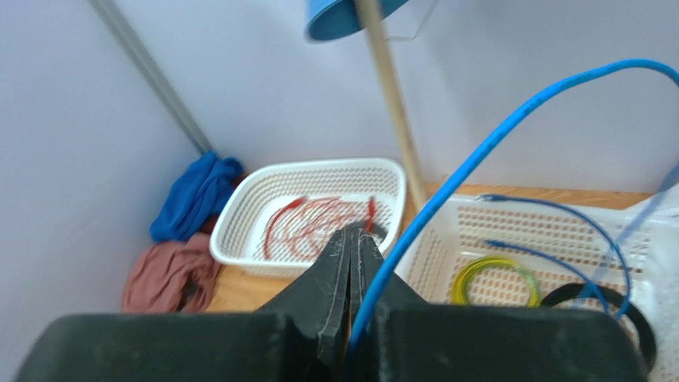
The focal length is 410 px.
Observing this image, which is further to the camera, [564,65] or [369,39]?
[564,65]

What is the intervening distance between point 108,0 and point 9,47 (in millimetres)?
190

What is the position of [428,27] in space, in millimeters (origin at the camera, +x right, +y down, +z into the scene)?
(126, -231, 573)

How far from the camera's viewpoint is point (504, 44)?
0.55 m

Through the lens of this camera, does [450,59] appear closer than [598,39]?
No

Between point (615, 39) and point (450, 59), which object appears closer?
point (615, 39)

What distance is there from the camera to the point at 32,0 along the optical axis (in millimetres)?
663

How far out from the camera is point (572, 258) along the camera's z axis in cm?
57.9

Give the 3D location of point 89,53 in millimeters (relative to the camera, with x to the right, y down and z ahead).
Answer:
(-451, -249, 747)

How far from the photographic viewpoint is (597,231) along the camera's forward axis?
21.08 inches

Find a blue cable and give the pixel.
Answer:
(519, 115)

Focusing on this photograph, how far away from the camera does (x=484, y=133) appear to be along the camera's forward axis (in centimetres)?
67.1

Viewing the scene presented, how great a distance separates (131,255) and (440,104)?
26.33 inches

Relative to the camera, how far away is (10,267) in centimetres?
65.8

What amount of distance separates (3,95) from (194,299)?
1.456ft

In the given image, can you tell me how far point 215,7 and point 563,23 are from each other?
526mm

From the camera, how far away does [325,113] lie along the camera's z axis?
0.77 metres

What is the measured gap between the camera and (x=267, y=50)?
0.71 meters
